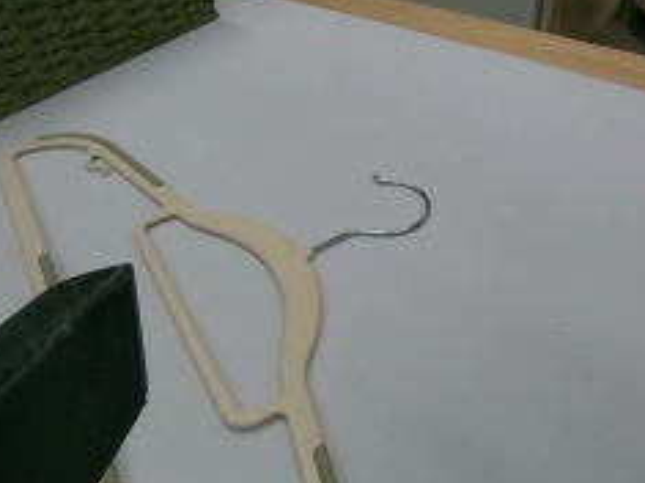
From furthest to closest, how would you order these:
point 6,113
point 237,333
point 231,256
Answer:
point 6,113 > point 231,256 > point 237,333

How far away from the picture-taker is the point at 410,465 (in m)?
0.219

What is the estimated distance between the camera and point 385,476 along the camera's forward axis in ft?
0.714

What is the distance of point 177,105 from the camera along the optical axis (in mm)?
441

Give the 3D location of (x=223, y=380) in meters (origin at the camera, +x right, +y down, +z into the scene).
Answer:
(-0.042, 0.059, 0.258)

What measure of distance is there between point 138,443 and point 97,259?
121 mm

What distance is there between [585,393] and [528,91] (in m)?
0.245

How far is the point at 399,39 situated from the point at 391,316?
297mm

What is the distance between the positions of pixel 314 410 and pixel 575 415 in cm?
10.3

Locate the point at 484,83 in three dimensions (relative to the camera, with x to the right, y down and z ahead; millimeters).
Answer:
(117, -113, 423)

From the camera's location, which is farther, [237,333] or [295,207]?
[295,207]

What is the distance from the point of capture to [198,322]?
0.284 metres

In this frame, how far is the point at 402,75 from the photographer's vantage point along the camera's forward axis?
1.458ft

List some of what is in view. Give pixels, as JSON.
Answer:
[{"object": "beige hanger", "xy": [295, 303]}]

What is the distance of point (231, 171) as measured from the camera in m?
0.374

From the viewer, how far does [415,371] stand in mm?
250

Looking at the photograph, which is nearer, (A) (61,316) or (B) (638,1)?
(A) (61,316)

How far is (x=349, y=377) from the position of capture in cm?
25.1
